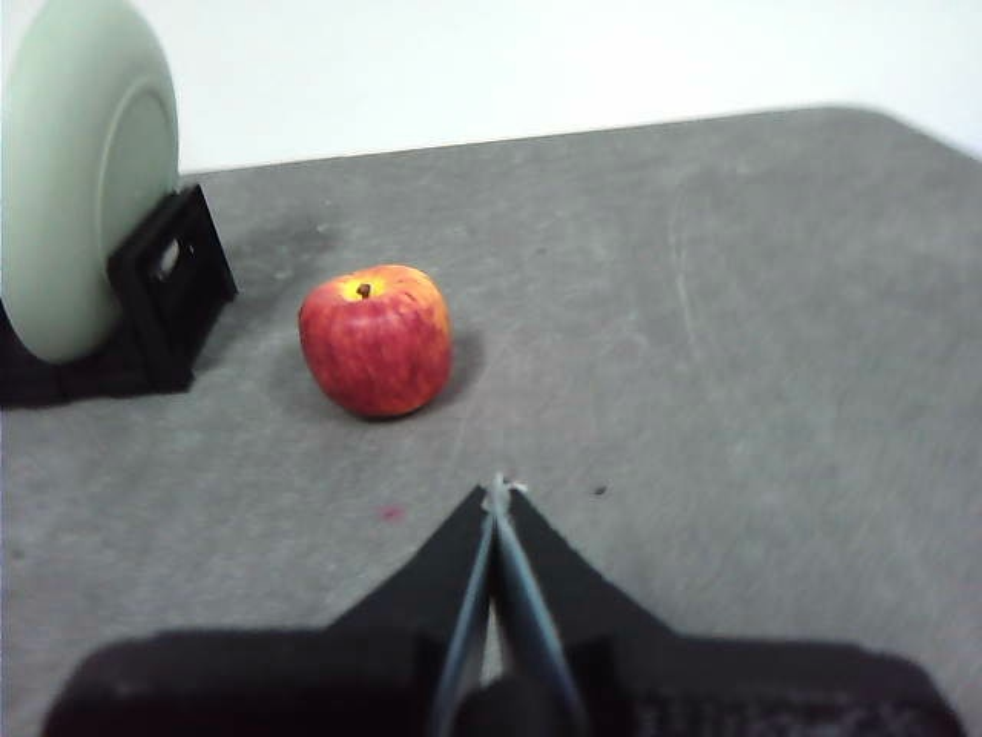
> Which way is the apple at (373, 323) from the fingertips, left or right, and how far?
6 centimetres left
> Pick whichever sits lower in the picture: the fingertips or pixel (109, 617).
pixel (109, 617)
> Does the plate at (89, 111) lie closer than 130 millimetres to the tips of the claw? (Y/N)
N
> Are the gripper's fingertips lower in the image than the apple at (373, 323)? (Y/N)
Y
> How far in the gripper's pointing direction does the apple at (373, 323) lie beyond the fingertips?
about 19 centimetres
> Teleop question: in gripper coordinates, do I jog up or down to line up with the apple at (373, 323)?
down
